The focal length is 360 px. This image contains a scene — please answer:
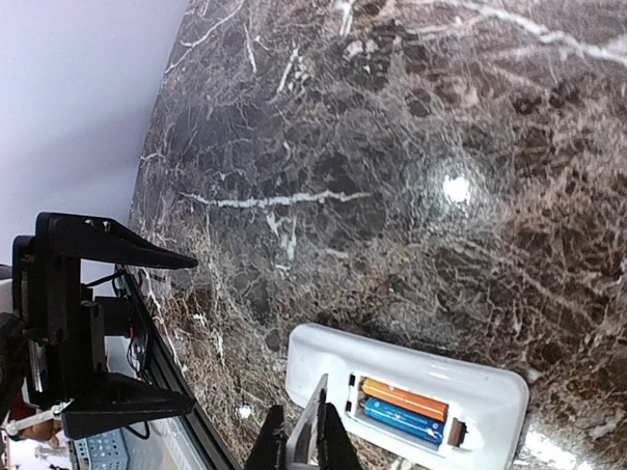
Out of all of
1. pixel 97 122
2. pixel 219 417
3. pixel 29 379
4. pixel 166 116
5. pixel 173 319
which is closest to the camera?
pixel 29 379

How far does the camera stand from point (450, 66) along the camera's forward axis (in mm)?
154

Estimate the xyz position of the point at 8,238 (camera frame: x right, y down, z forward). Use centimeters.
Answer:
(-56.1, 0.4, 48.8)

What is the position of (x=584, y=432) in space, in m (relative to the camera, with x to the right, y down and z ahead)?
(0.102, 0.073, 0.092)

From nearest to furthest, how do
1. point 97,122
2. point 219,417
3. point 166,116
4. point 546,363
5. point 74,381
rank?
1. point 546,363
2. point 74,381
3. point 219,417
4. point 166,116
5. point 97,122

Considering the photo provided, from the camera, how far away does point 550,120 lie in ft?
0.38

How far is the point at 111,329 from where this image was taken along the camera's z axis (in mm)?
458

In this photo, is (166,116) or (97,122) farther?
(97,122)

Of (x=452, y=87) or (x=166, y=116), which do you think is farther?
(x=166, y=116)

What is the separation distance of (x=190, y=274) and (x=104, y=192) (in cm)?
37.0

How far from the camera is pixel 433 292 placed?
0.501 ft

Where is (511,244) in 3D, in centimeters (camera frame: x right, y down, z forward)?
(8.0, 0.4, 12.8)

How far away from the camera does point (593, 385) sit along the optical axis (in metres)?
0.09

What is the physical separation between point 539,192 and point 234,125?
0.27 meters

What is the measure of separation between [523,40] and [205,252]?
11.87 inches

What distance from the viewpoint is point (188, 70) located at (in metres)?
0.45

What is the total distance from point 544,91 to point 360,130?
10.4cm

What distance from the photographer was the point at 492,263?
0.13 meters

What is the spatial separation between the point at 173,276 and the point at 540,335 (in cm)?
36.6

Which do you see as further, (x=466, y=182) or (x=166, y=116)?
(x=166, y=116)

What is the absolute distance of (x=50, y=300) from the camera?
0.470 feet

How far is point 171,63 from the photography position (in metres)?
0.53

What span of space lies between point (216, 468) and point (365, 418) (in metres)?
0.23
